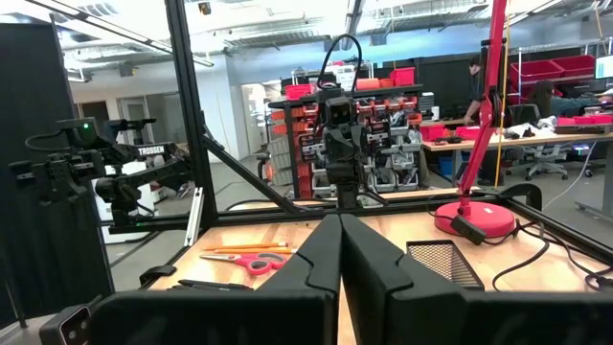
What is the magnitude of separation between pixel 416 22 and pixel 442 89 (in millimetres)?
1786

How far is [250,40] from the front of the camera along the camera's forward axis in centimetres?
500.7

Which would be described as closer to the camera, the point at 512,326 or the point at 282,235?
the point at 512,326

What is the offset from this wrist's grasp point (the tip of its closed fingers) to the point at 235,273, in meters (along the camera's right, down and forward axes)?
(-0.140, 0.158, 0.442)

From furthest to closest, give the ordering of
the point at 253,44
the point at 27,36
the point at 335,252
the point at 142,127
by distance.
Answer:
the point at 253,44
the point at 142,127
the point at 27,36
the point at 335,252

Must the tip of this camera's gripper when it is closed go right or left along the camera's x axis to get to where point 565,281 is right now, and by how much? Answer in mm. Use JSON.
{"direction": "right", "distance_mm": 351}

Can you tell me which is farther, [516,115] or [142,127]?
[142,127]

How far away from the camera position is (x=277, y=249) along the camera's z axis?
0.621 metres

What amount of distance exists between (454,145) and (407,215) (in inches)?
67.55

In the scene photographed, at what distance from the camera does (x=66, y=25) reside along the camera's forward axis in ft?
13.097

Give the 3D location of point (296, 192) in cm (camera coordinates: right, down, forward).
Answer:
(-9.4, 14.3, 254.8)

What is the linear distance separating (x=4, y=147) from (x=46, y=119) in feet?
0.755

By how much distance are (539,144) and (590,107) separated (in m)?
0.897

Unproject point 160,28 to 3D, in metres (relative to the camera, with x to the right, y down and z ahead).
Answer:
(-2.130, -2.113, 4.434)

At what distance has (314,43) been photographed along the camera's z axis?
5.111 meters

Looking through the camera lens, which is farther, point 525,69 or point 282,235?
point 525,69

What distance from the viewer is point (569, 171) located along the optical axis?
3.585 meters

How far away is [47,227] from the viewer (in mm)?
1793

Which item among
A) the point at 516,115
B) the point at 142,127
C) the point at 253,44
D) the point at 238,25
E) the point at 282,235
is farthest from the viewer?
the point at 253,44

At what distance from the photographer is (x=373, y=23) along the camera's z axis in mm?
4762

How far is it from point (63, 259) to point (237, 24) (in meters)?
3.862

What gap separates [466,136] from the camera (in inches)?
92.10

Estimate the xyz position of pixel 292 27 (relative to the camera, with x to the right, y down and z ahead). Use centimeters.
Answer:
(-24.2, -232.5, 486.9)

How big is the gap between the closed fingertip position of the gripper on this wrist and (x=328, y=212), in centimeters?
67.4

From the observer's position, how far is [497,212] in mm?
618

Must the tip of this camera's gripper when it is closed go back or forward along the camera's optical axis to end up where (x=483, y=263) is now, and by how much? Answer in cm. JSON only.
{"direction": "forward", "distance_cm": 39.0}

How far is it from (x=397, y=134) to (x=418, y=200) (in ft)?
5.083
